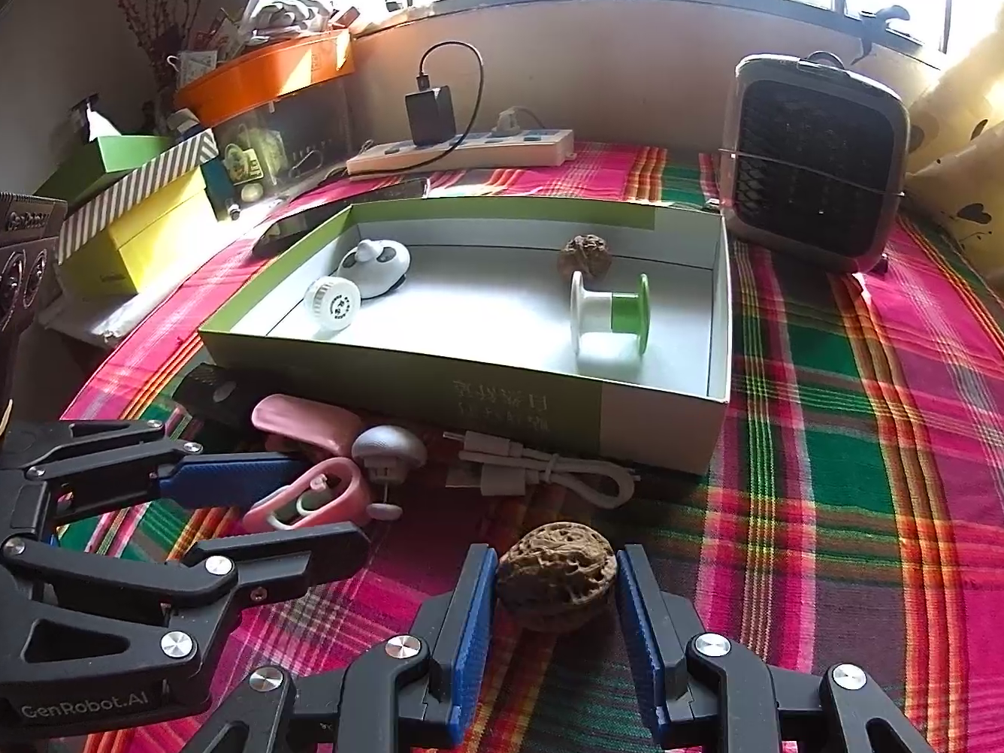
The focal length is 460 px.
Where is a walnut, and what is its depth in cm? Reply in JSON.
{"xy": [556, 585], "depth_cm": 10.6}
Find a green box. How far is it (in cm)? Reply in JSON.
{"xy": [479, 388], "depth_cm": 14.9}
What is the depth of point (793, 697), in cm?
6.5
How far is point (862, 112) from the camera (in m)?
0.163
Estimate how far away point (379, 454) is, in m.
0.141
